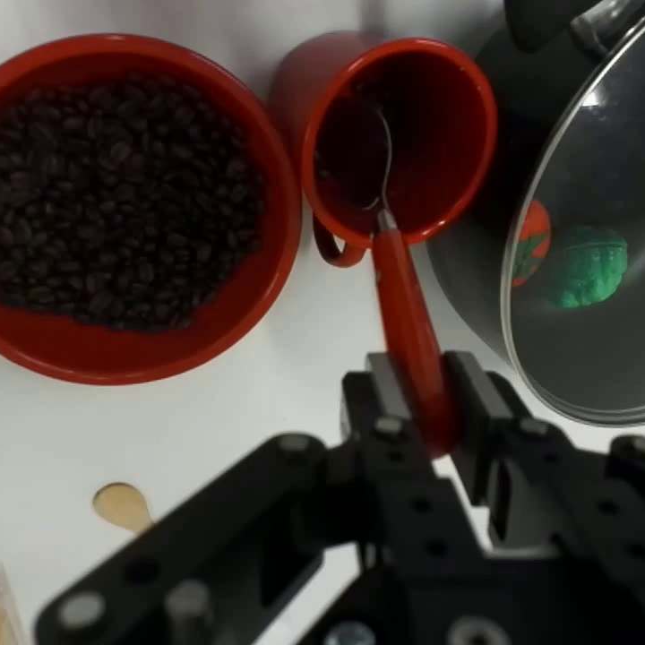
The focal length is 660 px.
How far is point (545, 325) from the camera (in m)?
0.392
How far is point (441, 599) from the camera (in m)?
0.078
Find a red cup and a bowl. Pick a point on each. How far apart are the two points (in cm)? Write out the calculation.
Red cup: at (426, 159), depth ≈ 29.8 cm
Bowl: at (76, 352), depth ≈ 30.8 cm
Offset in the image plane ≈ 18.4 cm
Depth offset = 30.8 − 29.8 = 1.0 cm
Distance = √(offset in the image plane² + depth offset²) = √(18.4² + 1.0²) = 18.4 cm
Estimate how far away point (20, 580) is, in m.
0.442
